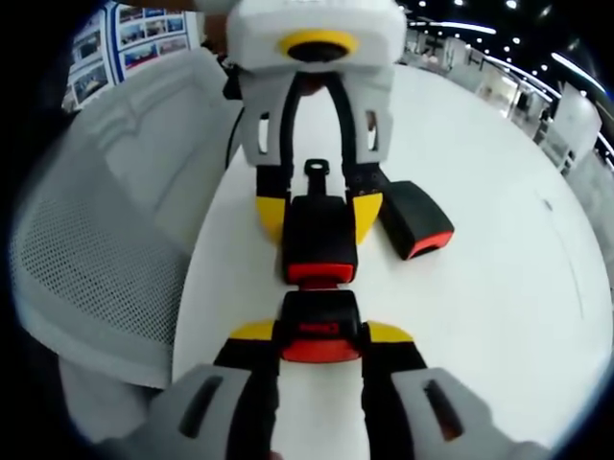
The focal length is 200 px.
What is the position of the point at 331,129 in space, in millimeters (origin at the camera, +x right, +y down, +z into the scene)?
(27, -165, 289)

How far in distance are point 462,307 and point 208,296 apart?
214 millimetres

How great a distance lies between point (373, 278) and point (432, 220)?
2.63 inches

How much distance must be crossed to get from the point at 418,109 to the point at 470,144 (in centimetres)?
15.7

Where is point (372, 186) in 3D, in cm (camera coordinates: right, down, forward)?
(3.9, -3.2, 13.0)

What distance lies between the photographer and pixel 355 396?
0.102 meters

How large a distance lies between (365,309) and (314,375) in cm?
6.0

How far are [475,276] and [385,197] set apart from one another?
11.8 centimetres

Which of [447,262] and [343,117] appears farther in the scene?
[447,262]

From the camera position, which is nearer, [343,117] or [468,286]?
[343,117]

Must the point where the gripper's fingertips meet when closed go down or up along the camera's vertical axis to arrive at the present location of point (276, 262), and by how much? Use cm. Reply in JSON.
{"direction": "up", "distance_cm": 3.9}

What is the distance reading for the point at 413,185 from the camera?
0.175 m

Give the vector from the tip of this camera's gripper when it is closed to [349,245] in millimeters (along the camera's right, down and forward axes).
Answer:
(20, -54, 10)

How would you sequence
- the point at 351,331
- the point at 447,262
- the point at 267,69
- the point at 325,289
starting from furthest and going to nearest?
the point at 447,262, the point at 325,289, the point at 351,331, the point at 267,69

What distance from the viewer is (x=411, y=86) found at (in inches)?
20.99

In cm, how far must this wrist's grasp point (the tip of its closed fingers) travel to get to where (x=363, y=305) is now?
3.6

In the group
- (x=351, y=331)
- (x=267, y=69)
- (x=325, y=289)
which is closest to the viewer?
(x=267, y=69)

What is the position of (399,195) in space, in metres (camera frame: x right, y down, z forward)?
(0.076, -0.035, 0.166)

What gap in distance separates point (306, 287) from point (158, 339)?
14.2 cm

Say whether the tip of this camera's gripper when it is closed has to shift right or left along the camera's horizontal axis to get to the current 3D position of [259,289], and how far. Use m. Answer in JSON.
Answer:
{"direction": "left", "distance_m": 0.046}

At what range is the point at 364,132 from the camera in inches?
4.36

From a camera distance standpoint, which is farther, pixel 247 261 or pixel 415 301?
pixel 247 261

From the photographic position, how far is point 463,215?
0.186m

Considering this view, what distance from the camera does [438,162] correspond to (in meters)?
0.242

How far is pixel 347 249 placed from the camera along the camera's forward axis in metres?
0.133

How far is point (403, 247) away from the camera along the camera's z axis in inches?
5.92

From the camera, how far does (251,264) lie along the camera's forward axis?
0.532 feet
